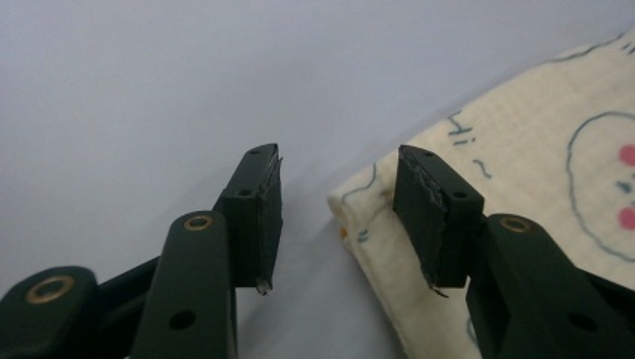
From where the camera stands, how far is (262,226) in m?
0.080

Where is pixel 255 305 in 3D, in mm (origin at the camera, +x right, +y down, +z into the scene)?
(-21, 42, 108)

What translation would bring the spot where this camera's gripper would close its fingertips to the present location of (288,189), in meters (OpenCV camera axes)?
(-0.021, 0.002, 0.013)

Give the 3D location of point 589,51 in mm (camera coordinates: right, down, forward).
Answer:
(130, -61, 154)

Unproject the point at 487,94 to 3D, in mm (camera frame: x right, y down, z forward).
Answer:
(74, -37, 142)

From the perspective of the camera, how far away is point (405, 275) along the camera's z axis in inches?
3.77

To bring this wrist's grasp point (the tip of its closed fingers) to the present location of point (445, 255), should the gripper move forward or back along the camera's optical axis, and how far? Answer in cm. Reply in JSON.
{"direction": "back", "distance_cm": 3.7}

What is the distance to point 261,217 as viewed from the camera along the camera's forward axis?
80 mm

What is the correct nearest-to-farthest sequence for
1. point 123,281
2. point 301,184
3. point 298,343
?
point 123,281 < point 298,343 < point 301,184

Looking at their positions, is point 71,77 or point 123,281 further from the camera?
point 71,77

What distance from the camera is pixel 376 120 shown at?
0.137 metres

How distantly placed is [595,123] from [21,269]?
0.233 meters

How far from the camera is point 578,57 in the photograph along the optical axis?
15.3cm

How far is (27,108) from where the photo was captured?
5.48 inches

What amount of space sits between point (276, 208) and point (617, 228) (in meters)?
0.113

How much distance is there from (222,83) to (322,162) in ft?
0.195

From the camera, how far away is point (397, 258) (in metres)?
0.098

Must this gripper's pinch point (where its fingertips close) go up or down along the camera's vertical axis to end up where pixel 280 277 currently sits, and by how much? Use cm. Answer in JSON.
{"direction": "down", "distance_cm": 3.2}

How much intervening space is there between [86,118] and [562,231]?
0.618 feet

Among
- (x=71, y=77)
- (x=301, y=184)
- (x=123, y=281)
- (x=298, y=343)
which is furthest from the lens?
(x=71, y=77)

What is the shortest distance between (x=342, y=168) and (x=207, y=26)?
100mm

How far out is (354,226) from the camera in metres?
0.101

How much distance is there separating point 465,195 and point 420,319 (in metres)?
0.040

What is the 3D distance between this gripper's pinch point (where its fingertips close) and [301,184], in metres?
0.021

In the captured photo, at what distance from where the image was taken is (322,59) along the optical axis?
15.0 cm

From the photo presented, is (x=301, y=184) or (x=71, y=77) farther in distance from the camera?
(x=71, y=77)

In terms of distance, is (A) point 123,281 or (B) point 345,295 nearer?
(A) point 123,281
